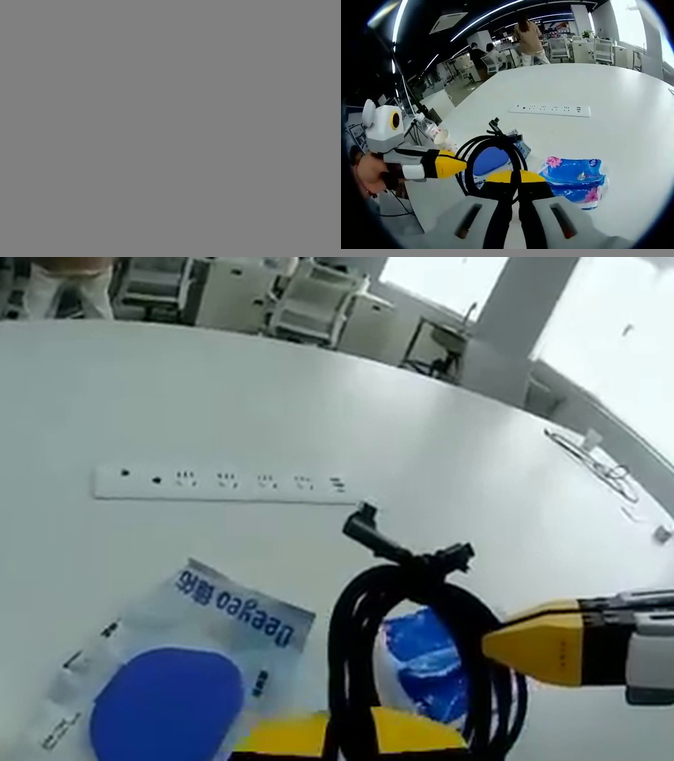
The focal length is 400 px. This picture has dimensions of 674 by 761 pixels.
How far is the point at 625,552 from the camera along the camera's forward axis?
2.126 feet

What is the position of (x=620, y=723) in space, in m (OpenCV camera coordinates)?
(0.292, 0.217, 0.284)

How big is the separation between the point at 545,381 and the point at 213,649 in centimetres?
267.5

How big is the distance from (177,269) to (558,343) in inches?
105.20

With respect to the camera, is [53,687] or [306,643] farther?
[306,643]

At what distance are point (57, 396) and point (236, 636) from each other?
407 millimetres

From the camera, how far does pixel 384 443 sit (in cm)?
58.7

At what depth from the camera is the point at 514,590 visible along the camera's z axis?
40.4cm

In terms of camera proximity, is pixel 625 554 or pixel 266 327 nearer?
pixel 625 554

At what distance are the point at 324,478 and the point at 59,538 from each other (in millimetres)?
287

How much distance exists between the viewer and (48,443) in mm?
331

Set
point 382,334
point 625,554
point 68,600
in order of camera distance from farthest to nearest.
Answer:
point 382,334 → point 625,554 → point 68,600

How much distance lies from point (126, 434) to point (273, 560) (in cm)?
23.0

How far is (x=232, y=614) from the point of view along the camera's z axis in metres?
0.247

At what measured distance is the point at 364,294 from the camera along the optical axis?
112.09 inches

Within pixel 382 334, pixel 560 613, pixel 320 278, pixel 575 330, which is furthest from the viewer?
pixel 382 334

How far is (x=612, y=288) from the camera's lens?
1.794 meters

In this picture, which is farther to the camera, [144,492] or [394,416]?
[394,416]

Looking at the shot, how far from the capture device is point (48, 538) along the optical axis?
250 millimetres

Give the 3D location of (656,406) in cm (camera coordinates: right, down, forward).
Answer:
(180.7, -63.0, 166.5)

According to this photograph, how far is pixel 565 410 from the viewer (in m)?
2.157

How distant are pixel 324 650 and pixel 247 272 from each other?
116.40 inches

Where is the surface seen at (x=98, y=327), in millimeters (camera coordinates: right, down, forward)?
(-482, -375, 636)
